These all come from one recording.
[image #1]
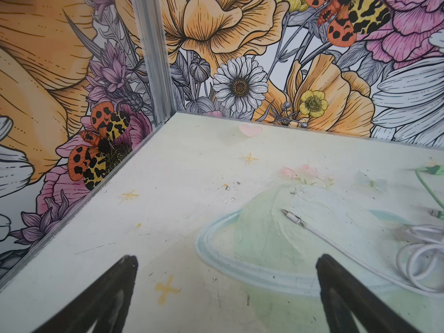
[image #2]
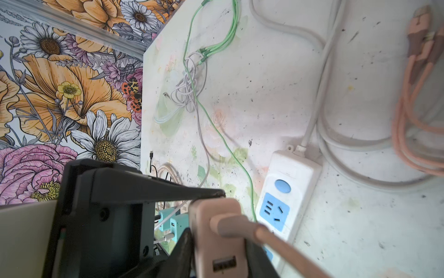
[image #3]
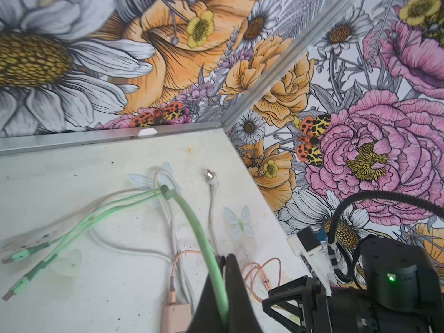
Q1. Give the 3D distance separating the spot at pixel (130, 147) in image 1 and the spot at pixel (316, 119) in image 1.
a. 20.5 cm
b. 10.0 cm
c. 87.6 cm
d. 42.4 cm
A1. d

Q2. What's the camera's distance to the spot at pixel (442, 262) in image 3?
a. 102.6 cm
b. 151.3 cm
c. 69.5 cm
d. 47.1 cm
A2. d

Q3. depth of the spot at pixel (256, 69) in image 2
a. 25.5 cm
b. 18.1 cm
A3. a

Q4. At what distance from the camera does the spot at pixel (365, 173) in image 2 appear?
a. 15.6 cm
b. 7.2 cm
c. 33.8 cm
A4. a

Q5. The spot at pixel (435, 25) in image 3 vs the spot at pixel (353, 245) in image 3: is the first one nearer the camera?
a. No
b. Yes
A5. b

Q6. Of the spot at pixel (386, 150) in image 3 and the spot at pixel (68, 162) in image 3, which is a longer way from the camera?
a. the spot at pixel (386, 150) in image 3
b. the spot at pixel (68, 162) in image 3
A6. a

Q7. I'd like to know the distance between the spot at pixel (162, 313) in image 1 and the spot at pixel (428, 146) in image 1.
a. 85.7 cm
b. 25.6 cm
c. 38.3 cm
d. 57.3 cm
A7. d

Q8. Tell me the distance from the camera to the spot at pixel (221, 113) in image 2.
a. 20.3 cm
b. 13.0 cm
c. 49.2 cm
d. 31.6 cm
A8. d

